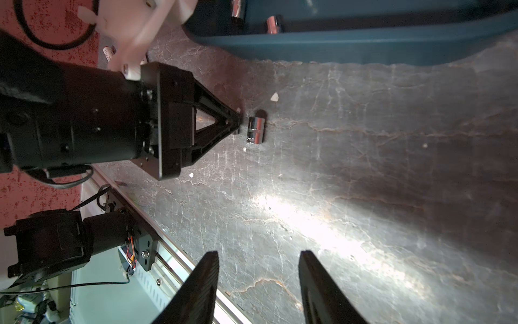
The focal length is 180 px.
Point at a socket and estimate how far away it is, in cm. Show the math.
Pixel: (255, 130)
Endpoints: (254, 143), (257, 117)
Size in pixels = √((257 − 254)² + (143 − 117)²) = 26 px
Physical size ≈ 2.5 cm
Distance = focal length × physical size / size in pixels = 180 × 2.5 / 26 = 17.3 cm
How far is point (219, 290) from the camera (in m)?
0.242
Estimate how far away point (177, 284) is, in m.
0.293
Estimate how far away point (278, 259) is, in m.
0.192
